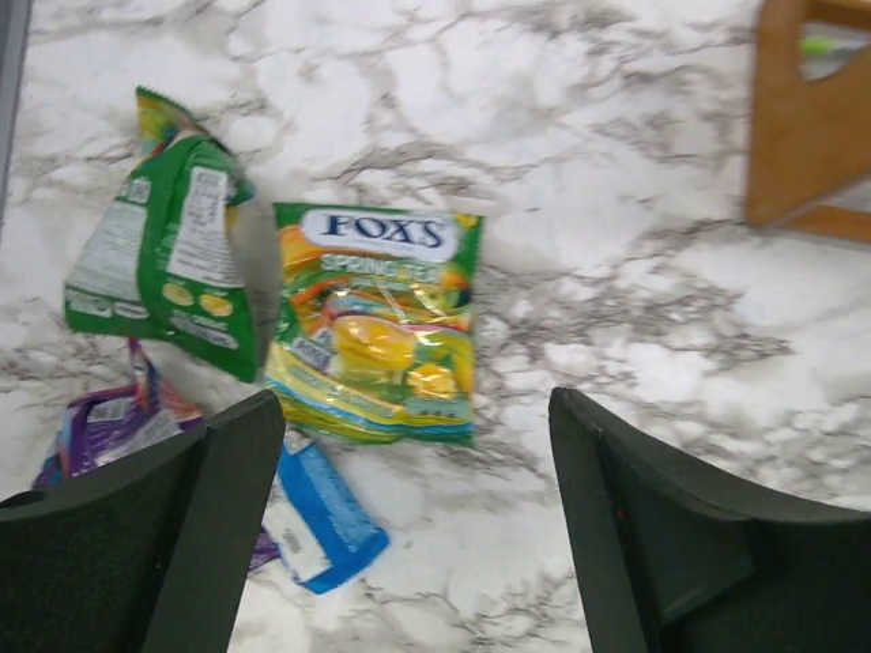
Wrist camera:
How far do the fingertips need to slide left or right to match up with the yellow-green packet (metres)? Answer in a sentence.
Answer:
The arm's lateral step to align the jaws with the yellow-green packet is 0.031 m to the left.
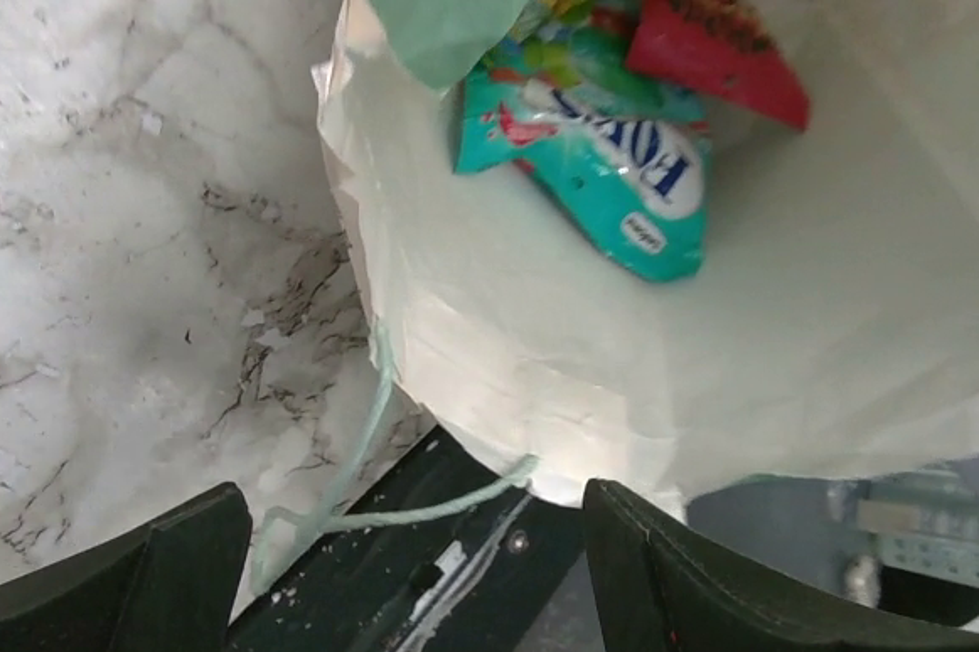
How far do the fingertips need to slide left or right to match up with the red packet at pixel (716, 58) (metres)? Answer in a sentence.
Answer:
The arm's lateral step to align the jaws with the red packet at pixel (716, 58) is 0.125 m to the right.
